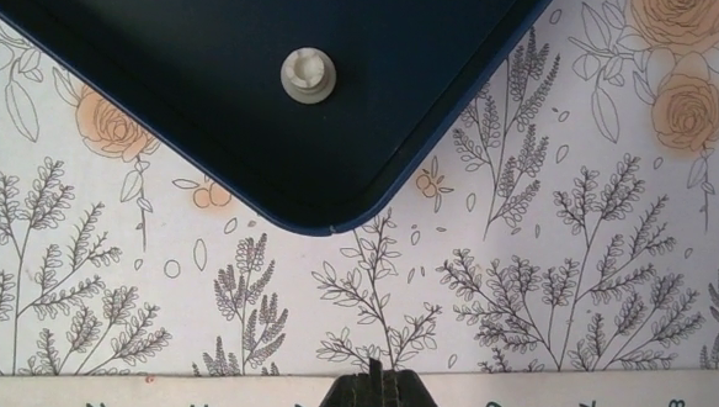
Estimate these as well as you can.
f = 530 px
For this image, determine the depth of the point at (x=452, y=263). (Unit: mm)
about 193 mm
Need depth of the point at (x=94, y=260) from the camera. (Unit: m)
about 0.185 m
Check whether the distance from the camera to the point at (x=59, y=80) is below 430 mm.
yes
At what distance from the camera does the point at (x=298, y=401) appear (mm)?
about 196 mm
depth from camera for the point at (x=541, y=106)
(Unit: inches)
about 7.3 in
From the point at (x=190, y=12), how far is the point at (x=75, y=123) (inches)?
about 2.1 in
